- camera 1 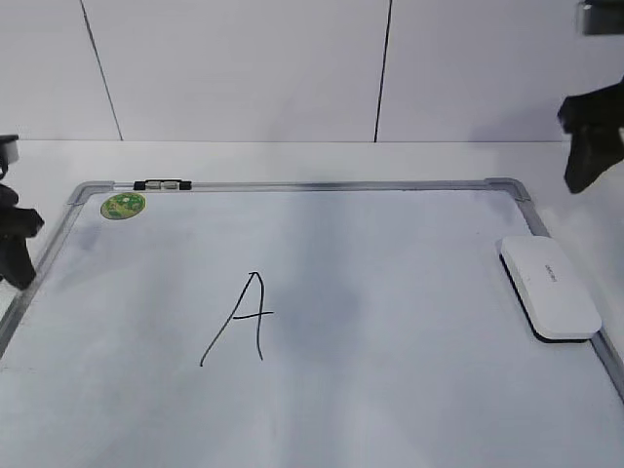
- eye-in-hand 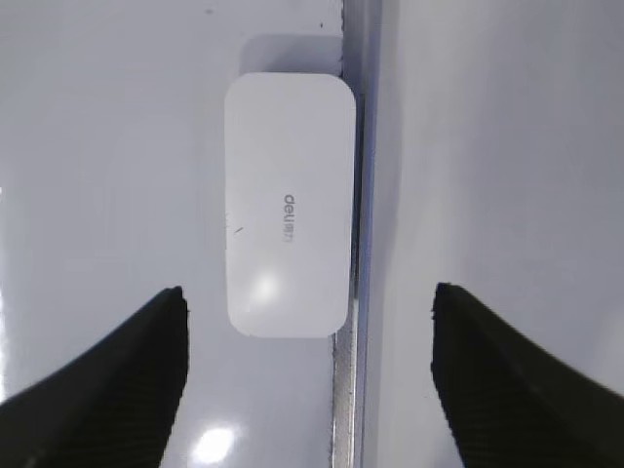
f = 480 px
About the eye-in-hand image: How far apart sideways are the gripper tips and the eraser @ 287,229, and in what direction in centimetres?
0.9 cm left.
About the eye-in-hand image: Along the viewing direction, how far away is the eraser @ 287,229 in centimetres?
24.2 cm.
